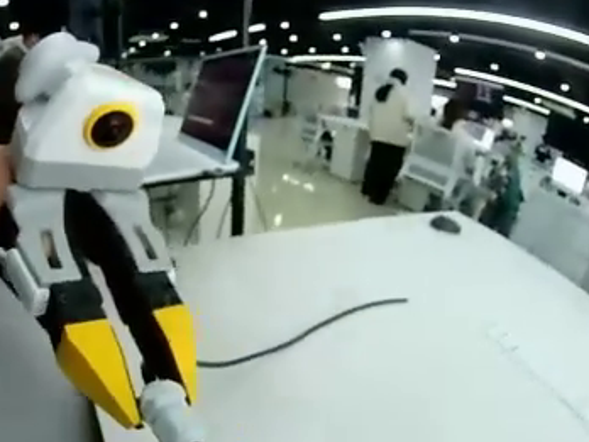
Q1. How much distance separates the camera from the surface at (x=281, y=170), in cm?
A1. It's about 451.1 centimetres away.

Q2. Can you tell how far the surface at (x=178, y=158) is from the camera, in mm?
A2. 715 millimetres from the camera.

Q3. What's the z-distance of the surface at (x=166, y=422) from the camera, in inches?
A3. Depth: 4.4 inches.

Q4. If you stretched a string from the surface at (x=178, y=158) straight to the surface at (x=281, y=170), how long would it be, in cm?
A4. About 383.0 centimetres.

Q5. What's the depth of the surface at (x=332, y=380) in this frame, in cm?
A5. 39.0 centimetres.

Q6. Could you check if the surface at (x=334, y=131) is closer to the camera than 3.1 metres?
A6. No

